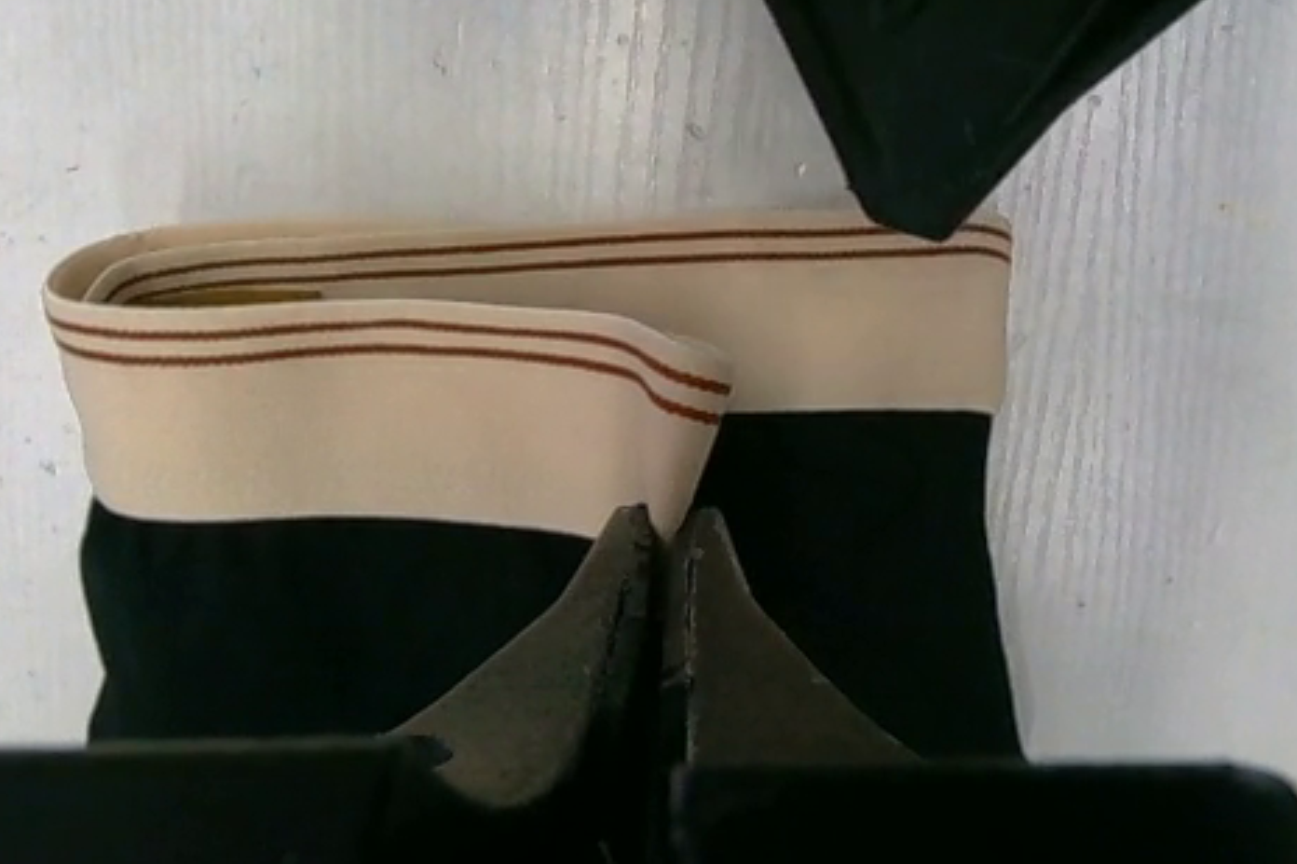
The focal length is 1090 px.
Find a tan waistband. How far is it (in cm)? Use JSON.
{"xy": [261, 370], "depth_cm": 16.3}
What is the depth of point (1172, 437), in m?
0.19
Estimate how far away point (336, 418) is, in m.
0.17
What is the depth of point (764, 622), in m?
0.10
